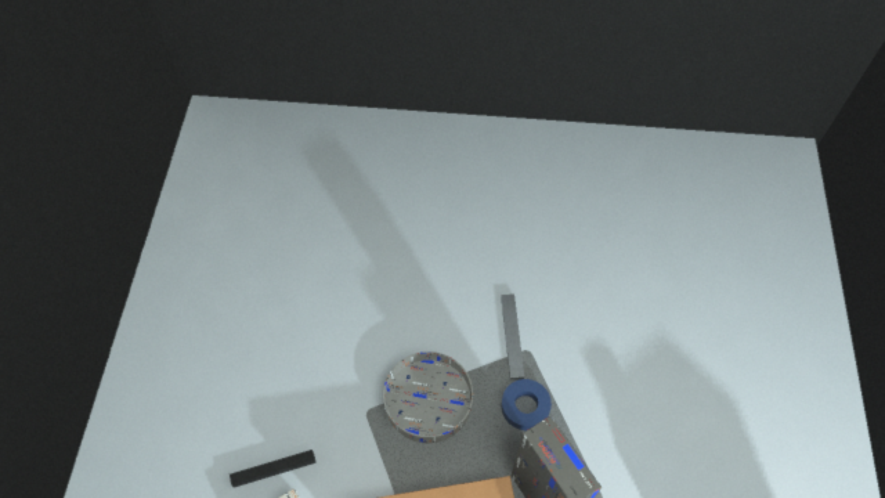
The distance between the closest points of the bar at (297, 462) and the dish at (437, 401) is 109 mm.
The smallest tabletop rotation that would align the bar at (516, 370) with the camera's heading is 4°.
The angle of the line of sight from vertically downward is 31°.
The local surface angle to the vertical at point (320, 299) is 90°.
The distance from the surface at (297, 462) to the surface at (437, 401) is 204 mm.
